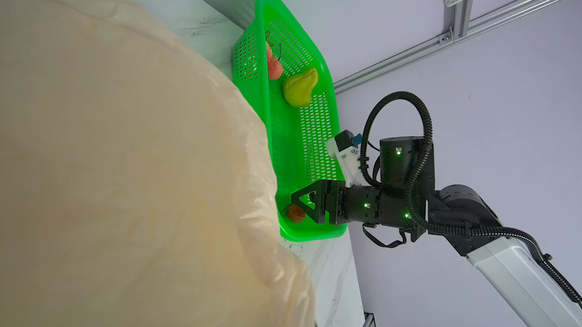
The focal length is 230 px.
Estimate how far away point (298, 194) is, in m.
0.415
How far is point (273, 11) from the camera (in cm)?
37.6
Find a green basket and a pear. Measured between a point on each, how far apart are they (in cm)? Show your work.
Green basket: at (300, 128), depth ≈ 55.6 cm
Pear: at (297, 85), depth ≈ 50.0 cm
Gap across the image ≈ 7.5 cm
Depth gap = 55.6 − 50.0 = 5.6 cm
Straight-line distance = √(gap across the image² + depth gap²) = √(7.5² + 5.6²) = 9.4 cm
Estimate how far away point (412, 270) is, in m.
0.715
